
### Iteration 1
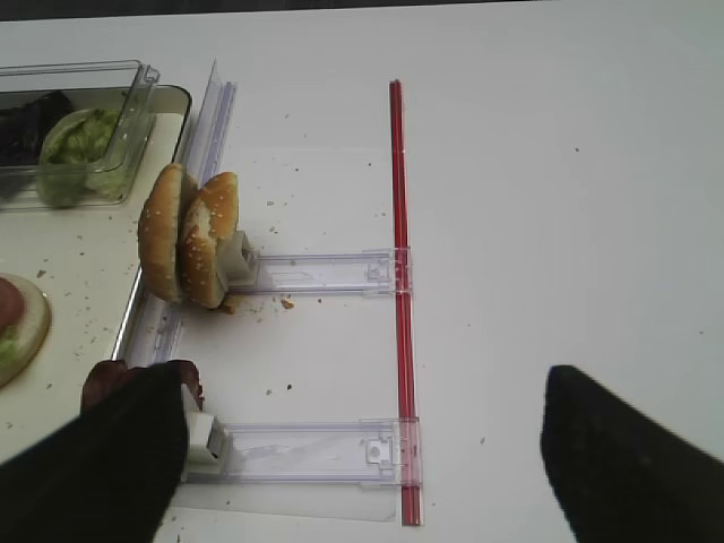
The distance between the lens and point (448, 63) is 55.8 cm.
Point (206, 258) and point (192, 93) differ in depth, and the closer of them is point (206, 258).
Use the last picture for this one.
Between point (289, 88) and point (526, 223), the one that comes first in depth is point (526, 223).
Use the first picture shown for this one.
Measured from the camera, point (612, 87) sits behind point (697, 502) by 45.4 cm.

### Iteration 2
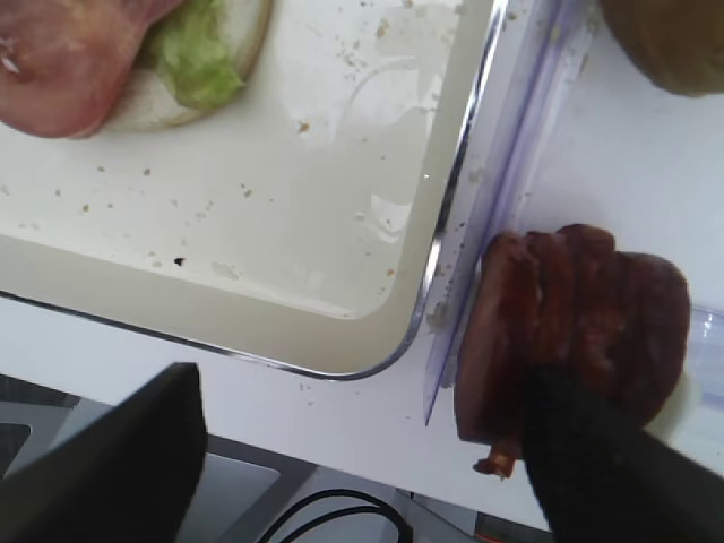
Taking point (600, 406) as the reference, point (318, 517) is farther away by 27.1 cm.
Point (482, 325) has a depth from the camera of 13.9 cm.
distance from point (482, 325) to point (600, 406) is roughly 4.4 cm

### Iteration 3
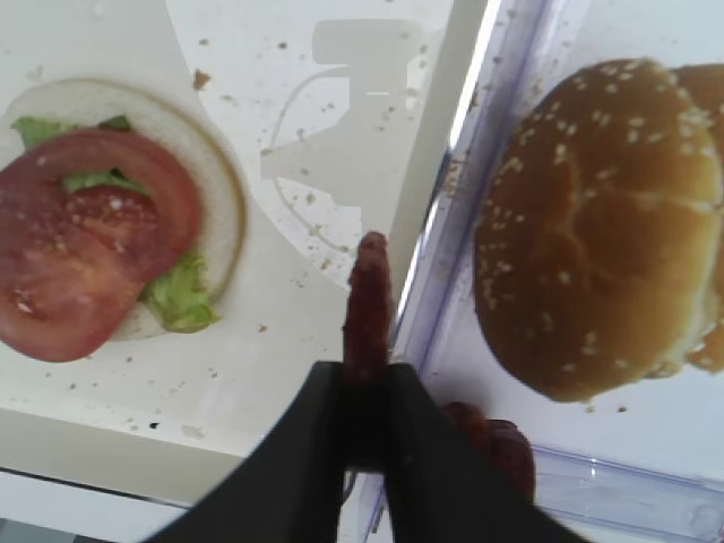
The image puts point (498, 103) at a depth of 19.6 cm.
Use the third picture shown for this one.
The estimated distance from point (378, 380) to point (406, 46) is 12.6 cm.
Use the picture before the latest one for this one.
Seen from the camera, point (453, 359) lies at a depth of 19.9 cm.
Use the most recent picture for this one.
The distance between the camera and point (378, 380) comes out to 10.8 cm.
